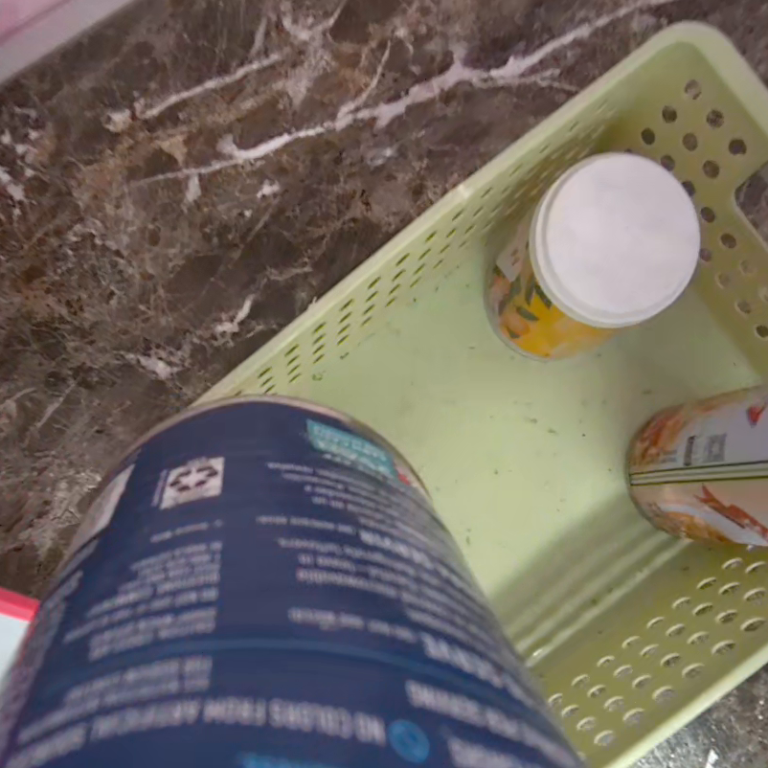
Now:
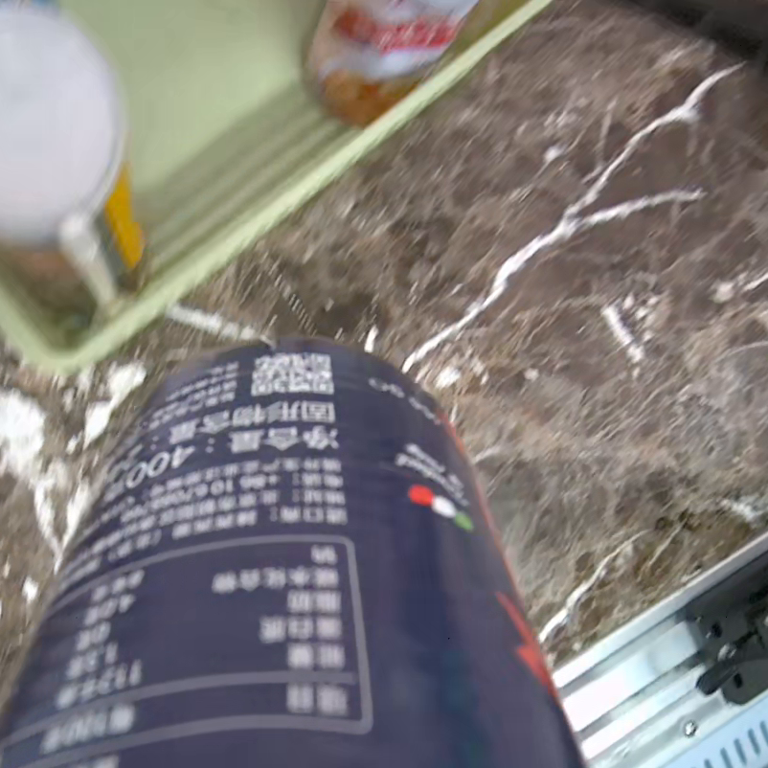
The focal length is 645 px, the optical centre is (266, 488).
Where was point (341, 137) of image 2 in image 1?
[671, 545]
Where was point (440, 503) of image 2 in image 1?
moved
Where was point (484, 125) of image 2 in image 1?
out of view
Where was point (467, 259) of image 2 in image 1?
out of view
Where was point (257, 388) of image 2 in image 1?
moved
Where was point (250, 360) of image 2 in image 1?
moved
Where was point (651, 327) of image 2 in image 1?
out of view
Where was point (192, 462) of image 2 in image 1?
moved
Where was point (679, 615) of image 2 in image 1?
out of view
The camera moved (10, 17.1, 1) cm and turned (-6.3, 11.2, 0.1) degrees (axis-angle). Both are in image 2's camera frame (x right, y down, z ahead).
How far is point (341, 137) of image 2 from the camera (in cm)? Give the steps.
Same point in image 1: (671, 545)
Lens distortion: small, but non-square pixels can throw off triangulation
Estimated depth ≈ 35.5 cm
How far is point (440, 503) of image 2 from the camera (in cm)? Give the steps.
Same point in image 1: it moved, so can't triangulate
Estimated depth ≈ 8.9 cm
